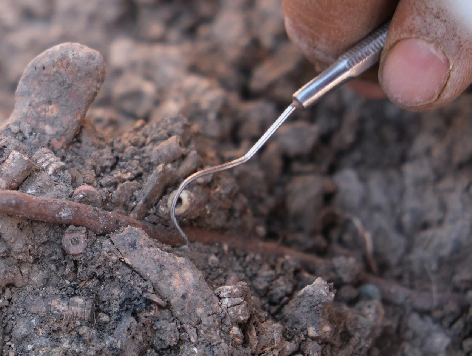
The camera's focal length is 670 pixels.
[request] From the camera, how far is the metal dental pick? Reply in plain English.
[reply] Estimated at 12.3 centimetres.
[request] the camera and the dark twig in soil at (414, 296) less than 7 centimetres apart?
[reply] no
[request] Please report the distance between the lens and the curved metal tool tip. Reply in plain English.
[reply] 12.4 centimetres, roughly.
